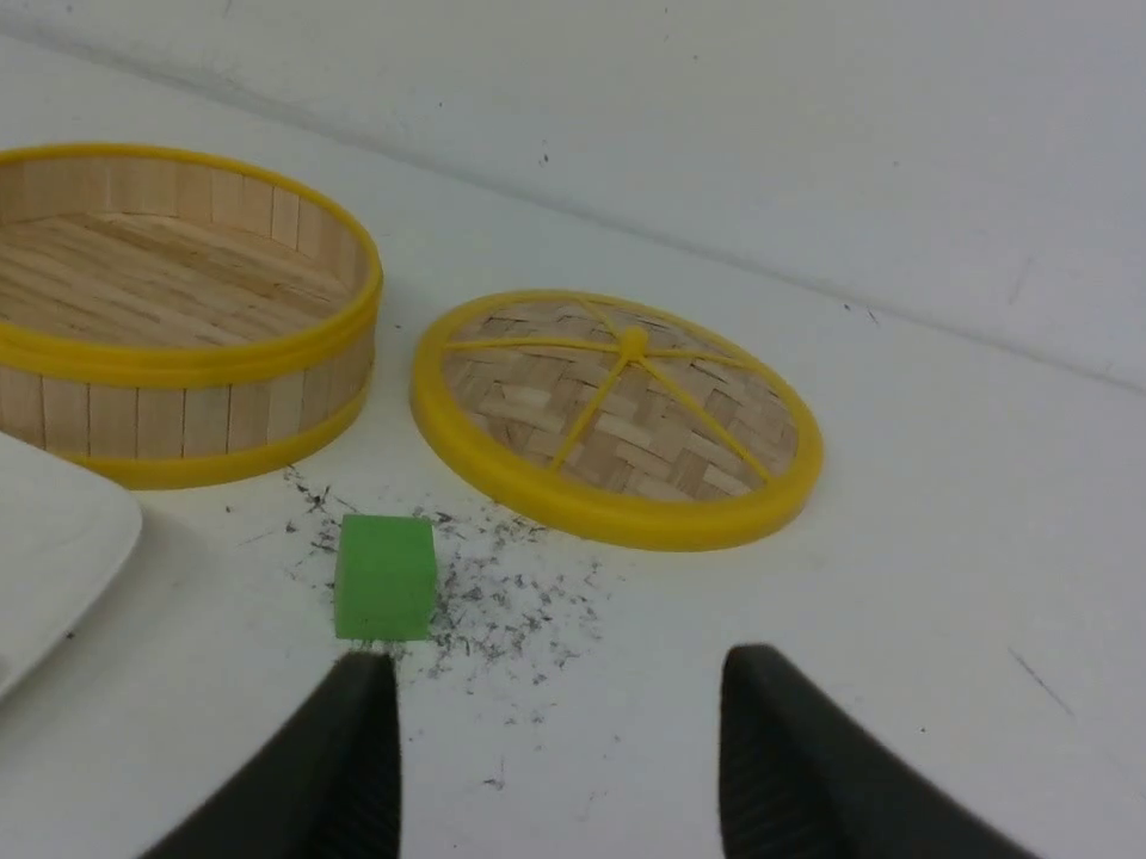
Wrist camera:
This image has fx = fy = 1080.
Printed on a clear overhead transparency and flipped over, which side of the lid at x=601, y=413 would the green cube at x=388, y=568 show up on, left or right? Right
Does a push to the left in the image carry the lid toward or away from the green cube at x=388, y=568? Toward
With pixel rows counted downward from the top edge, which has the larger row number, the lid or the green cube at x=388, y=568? The green cube
